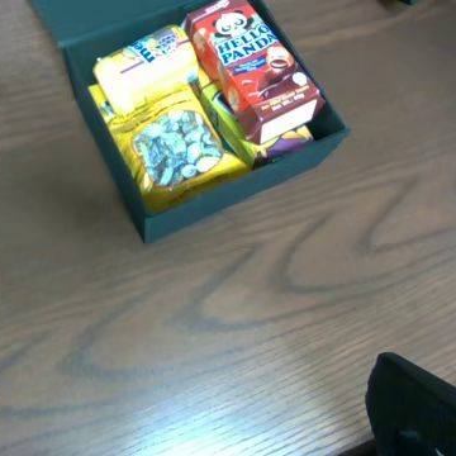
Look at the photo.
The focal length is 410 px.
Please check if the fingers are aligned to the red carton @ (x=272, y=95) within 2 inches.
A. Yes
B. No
B
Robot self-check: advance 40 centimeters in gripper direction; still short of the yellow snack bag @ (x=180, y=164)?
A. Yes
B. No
B
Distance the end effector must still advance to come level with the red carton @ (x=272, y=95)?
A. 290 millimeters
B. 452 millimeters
A
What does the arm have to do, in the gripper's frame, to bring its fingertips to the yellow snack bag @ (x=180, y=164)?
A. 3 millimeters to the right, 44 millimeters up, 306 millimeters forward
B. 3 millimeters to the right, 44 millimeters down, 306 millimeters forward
B
